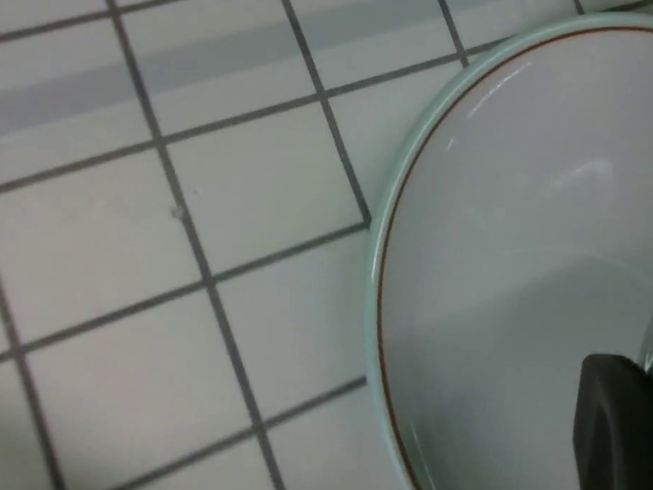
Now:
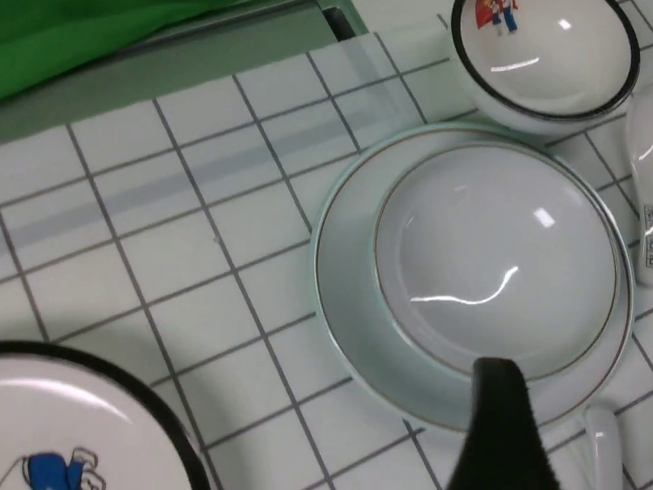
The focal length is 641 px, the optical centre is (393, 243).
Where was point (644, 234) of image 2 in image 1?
out of view
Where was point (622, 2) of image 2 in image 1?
out of view
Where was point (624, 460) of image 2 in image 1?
out of view
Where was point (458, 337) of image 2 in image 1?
hidden
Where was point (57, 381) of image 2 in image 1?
out of view
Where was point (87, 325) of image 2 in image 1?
out of view
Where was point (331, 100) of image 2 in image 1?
out of view
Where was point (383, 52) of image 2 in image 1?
out of view
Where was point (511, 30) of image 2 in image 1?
out of view
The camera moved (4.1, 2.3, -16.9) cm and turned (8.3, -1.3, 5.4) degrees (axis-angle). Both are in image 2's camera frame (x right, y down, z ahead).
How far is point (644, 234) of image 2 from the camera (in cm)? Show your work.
In image 1: out of view, so can't triangulate
Depth by eye ≈ 40.2 cm
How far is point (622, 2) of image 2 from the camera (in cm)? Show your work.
In image 1: out of view, so can't triangulate
Depth by eye ≈ 48.4 cm
